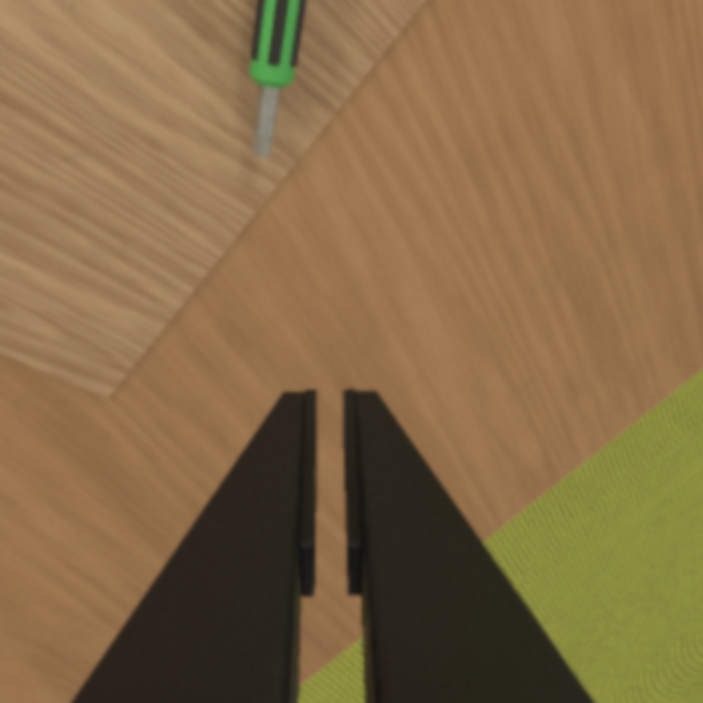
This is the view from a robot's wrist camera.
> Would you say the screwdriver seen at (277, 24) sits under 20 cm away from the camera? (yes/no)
No.
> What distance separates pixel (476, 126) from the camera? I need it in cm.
42.4 cm.
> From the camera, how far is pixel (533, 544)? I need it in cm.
236.2 cm.
